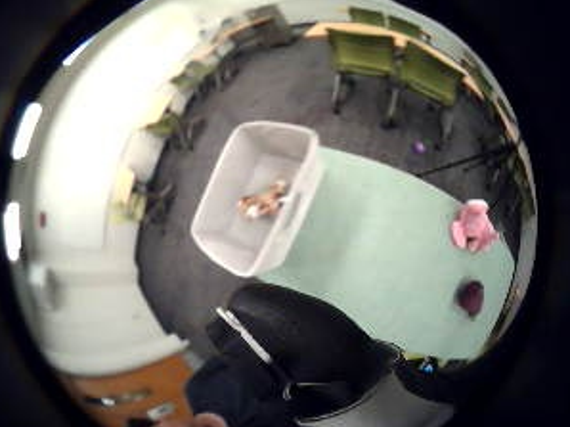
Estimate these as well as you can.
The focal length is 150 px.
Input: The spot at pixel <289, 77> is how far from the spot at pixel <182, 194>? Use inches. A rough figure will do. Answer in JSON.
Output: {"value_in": 86}
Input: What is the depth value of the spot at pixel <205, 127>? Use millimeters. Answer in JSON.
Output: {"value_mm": 1786}
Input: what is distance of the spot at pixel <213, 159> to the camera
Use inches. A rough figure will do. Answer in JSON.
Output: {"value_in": 64}
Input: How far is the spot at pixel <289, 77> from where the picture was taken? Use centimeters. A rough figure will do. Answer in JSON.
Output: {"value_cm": 151}
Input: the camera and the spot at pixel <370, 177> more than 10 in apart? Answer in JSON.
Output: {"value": true}
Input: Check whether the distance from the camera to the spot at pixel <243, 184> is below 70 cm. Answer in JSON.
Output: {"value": true}
